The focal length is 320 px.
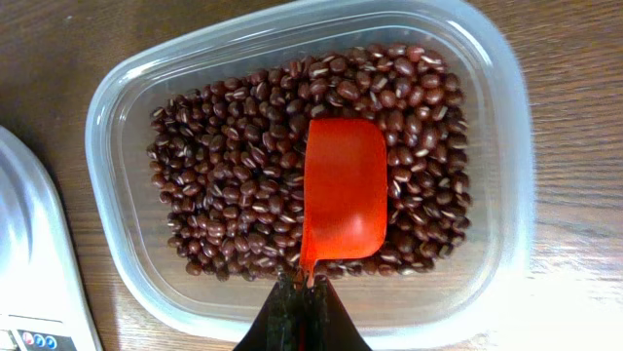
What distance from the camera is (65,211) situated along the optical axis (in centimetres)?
25.1

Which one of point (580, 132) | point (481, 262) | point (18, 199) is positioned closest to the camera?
point (580, 132)

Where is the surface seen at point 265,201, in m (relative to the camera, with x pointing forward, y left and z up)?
(0.141, 0.019, -0.012)

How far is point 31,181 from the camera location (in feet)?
0.740

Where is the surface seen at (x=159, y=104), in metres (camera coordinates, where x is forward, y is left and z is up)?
(0.142, 0.068, 0.032)

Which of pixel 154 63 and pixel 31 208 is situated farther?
pixel 31 208

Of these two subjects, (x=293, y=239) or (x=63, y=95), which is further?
(x=63, y=95)

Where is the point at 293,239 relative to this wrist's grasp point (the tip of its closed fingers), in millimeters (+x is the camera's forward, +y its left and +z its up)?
(45, 7, 7)

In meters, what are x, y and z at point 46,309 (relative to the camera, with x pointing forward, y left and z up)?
(0.246, 0.206, -0.105)

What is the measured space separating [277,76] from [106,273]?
22.3 centimetres

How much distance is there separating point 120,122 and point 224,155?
45 mm

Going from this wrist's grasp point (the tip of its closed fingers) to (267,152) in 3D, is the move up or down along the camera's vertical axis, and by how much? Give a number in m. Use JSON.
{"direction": "up", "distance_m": 0.045}

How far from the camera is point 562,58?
0.141 metres

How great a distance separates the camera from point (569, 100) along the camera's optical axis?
0.469ft

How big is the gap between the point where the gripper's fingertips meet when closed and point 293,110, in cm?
7.4

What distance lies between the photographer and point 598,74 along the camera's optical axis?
0.138 meters

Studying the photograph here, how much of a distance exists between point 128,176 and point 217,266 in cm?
5.8

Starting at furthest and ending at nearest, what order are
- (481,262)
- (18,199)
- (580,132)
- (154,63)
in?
(18,199) > (481,262) > (580,132) > (154,63)

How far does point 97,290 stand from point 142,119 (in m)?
0.195

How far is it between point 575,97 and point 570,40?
0.025 meters

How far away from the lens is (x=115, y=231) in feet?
0.452

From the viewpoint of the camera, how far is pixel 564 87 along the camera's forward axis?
143 millimetres

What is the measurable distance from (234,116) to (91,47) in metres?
0.150

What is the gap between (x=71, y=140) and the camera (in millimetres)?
236

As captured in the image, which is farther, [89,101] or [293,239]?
[89,101]

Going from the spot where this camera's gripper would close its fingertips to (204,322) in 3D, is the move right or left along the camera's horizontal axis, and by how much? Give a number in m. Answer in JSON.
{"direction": "left", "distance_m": 0.045}

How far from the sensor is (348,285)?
7.46 inches
